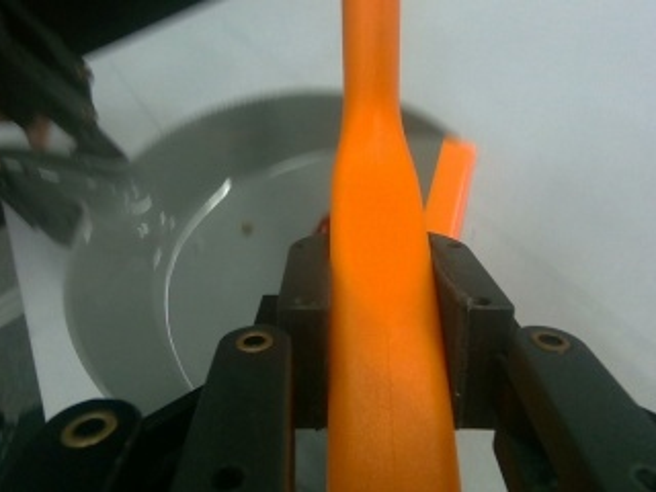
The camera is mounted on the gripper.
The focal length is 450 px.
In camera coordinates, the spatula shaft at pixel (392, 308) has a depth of 9cm.
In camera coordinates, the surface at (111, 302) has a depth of 20cm.
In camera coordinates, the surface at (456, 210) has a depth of 20cm.
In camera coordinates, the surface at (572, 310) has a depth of 17cm.
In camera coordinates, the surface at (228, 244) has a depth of 22cm.
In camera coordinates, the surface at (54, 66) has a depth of 21cm.
